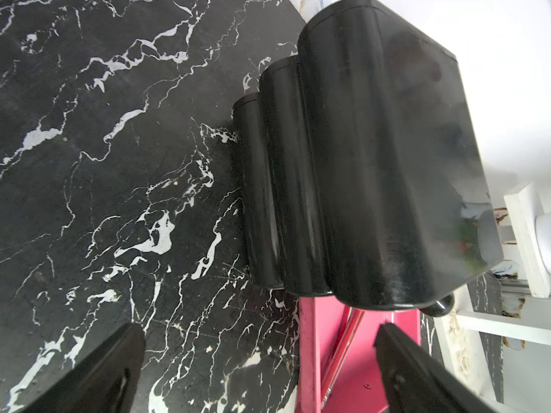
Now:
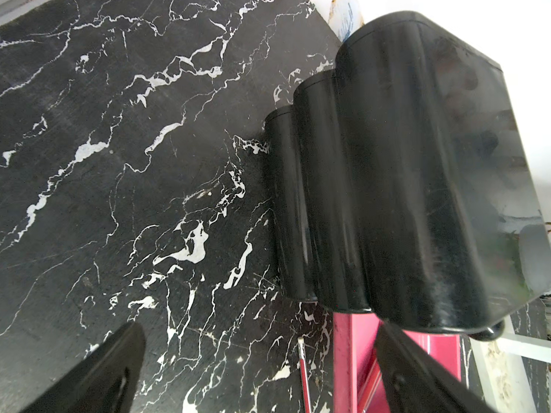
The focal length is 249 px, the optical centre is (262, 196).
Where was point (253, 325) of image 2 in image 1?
[223, 314]
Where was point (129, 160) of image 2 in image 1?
[85, 148]
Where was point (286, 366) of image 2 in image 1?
[256, 353]
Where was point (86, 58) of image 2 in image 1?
[34, 37]
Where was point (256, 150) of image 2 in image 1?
[225, 139]
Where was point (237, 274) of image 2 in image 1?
[205, 264]
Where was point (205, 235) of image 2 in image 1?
[171, 226]
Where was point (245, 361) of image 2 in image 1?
[215, 350]
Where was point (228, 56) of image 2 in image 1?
[194, 42]
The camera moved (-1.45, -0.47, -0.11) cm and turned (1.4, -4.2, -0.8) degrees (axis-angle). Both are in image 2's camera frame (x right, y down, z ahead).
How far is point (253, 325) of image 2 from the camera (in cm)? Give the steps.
Same point in image 1: (223, 314)
Lens distortion: small, but non-square pixels can throw off triangulation
Depth by eye ≈ 26.2 cm
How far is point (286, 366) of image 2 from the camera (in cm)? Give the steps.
Same point in image 1: (256, 353)
Lens distortion: small, but non-square pixels can throw off triangulation
Depth by eye ≈ 27.0 cm
